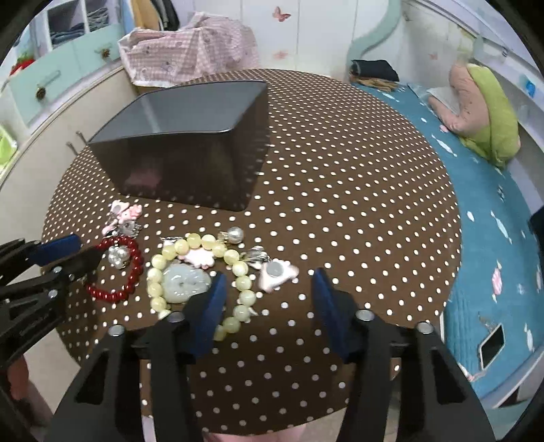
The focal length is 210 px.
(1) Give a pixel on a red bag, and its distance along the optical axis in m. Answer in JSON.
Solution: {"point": null, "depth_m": null}
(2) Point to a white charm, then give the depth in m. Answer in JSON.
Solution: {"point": [275, 272], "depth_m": 0.127}
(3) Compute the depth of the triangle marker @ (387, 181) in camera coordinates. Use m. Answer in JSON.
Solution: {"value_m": null}
